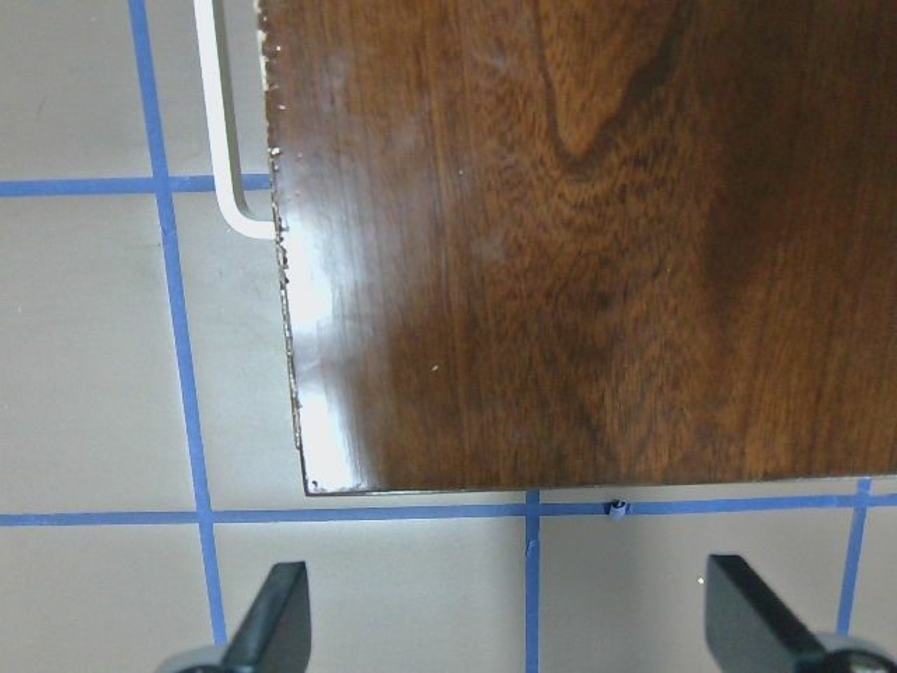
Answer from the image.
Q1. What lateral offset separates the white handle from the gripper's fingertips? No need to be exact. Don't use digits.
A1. left: twelve centimetres

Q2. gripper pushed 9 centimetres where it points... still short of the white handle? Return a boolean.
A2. true

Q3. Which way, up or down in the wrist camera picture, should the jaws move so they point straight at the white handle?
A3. up

